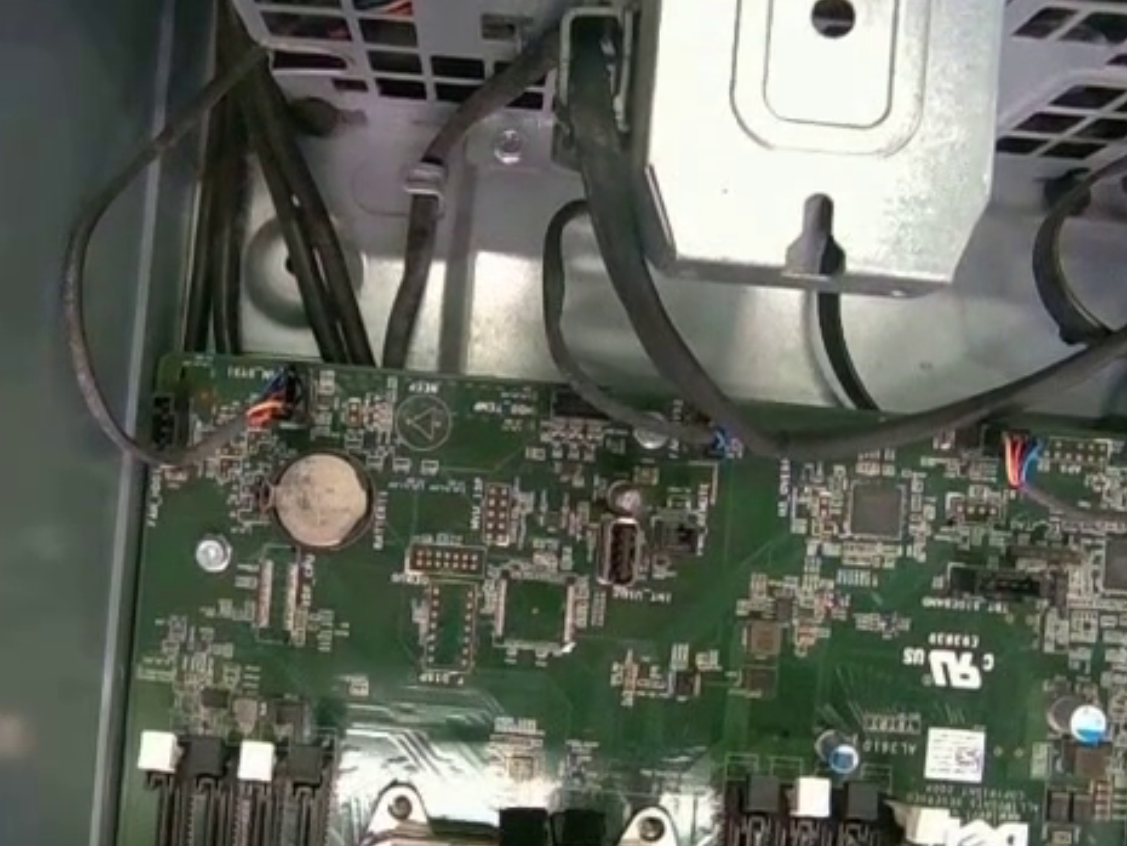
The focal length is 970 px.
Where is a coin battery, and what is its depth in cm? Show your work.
Pixel: (323, 500)
Opposite edges: (285, 462), (357, 534)
Apparent span = sqrt((357 - 285)^2 + (534 - 462)^2) = 102 px
True span: about 2.2 cm
Distance = focal length * true span / apparent span = 970 * 2.2 / 102 = 20.9 cm
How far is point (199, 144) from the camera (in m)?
0.227
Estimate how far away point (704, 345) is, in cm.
22.7
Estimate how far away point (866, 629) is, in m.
0.213
